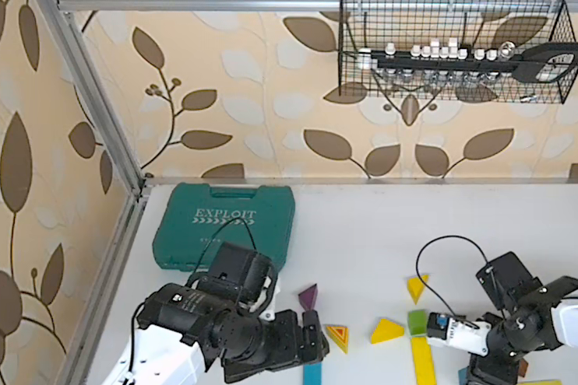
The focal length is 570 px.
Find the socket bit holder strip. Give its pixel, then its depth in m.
(526, 63), 0.842 m
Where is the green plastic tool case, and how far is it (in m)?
(197, 222), 1.096 m
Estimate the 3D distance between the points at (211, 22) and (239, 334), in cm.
63.1
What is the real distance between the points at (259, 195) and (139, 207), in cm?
26.5
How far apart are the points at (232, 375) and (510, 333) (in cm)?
36.9
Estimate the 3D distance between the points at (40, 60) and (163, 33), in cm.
20.3
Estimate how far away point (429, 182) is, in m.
1.257
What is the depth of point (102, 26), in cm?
99.9
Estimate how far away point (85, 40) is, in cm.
101.8
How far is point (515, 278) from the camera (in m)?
0.767
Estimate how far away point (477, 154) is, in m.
1.209
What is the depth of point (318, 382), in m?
0.941
